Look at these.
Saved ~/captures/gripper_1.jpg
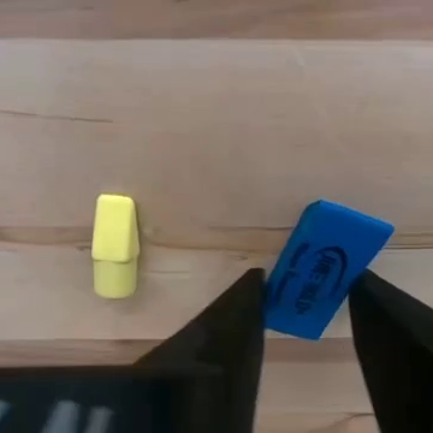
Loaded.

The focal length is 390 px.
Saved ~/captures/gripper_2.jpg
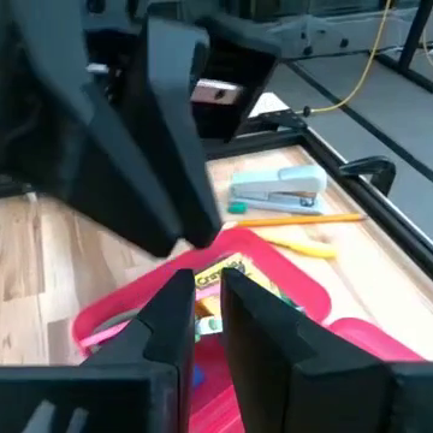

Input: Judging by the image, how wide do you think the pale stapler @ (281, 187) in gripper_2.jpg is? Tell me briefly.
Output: Just about 49 millimeters.
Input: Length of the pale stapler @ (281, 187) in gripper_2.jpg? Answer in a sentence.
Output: That's around 117 millimeters.
